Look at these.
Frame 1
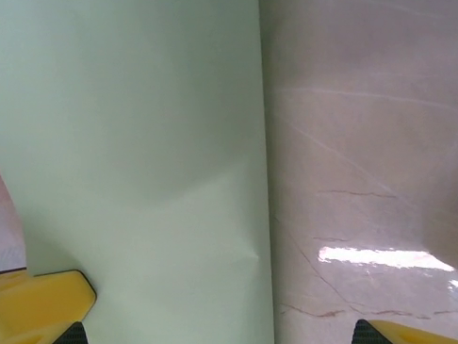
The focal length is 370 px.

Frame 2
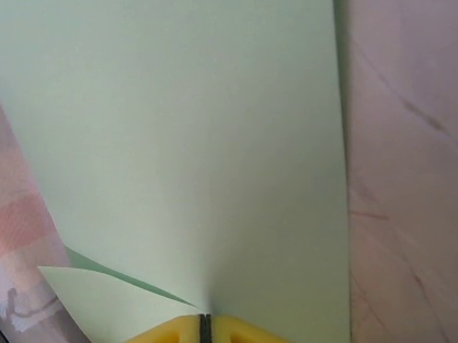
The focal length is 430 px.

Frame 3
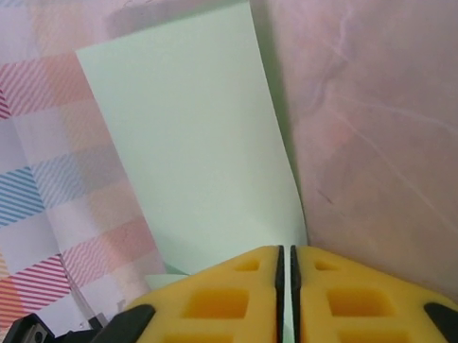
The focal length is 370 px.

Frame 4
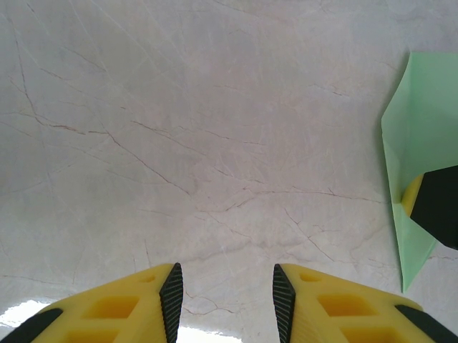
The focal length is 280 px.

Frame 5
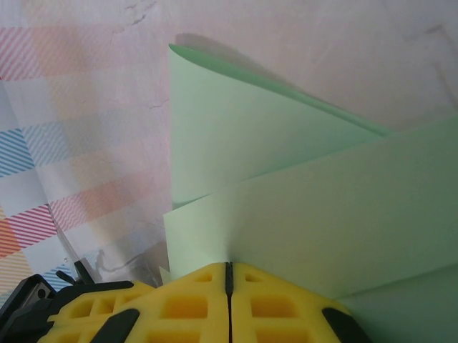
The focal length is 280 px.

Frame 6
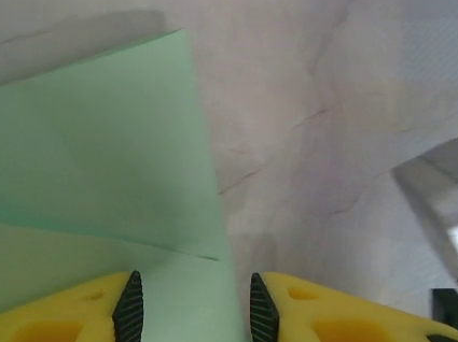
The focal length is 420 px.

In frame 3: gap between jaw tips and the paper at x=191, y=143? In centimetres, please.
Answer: 5 centimetres
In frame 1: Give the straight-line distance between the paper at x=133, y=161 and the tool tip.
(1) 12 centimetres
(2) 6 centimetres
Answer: (2)
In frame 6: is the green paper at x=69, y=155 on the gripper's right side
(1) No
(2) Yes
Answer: (1)
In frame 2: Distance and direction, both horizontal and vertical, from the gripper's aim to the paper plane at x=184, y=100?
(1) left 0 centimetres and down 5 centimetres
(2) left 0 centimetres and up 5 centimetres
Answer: (2)
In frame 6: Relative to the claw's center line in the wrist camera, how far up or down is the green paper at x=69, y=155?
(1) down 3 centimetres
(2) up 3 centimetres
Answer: (2)
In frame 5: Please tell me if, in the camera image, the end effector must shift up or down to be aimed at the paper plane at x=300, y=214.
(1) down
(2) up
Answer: (2)
